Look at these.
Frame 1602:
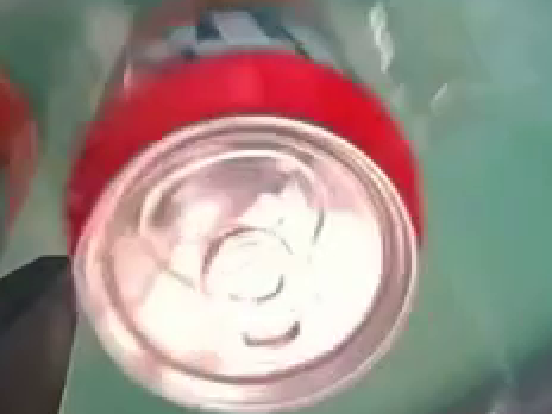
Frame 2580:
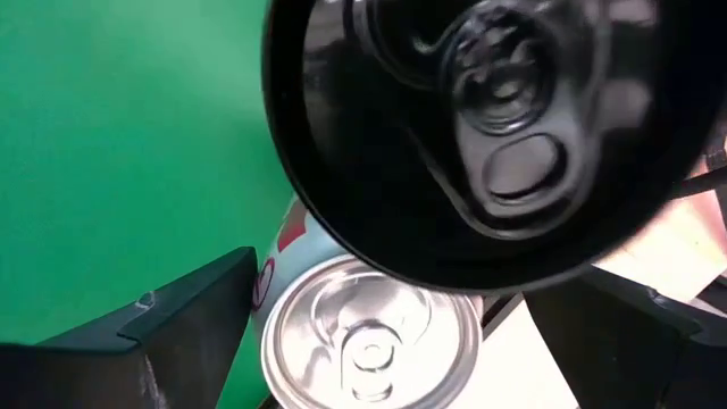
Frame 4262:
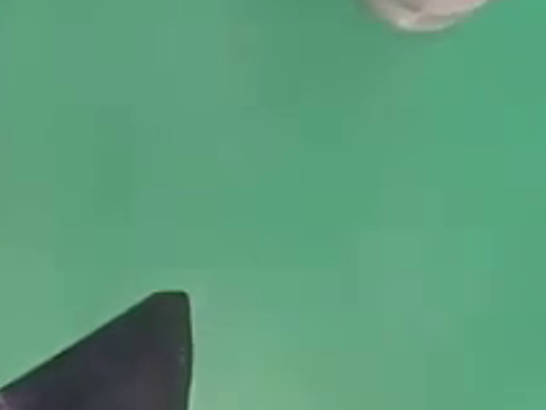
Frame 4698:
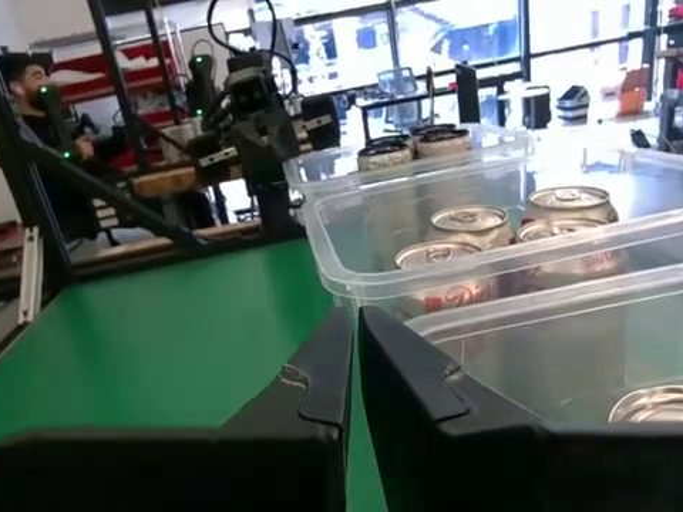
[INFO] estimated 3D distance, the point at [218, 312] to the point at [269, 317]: 73 mm
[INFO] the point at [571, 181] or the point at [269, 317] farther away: the point at [269, 317]
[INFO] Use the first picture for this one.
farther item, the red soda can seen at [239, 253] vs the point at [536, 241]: the point at [536, 241]
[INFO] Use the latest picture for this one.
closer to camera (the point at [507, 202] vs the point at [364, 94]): the point at [507, 202]
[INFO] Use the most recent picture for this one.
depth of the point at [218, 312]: 545 mm
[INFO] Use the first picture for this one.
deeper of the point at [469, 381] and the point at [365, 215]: the point at [469, 381]
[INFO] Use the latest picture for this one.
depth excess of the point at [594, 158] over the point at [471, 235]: 61 mm
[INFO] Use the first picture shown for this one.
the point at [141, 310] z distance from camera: 129 mm
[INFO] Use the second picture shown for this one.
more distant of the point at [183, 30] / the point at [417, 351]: the point at [183, 30]
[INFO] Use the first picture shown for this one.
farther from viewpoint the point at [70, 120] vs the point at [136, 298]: the point at [70, 120]
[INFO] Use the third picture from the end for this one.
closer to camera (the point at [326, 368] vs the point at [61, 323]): the point at [326, 368]
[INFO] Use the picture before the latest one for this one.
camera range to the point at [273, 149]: 345 mm
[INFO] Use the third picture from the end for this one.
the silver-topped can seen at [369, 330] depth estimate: 90 mm
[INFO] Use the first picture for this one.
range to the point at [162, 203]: 124 mm
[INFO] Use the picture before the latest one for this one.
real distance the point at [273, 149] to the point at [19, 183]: 102 mm
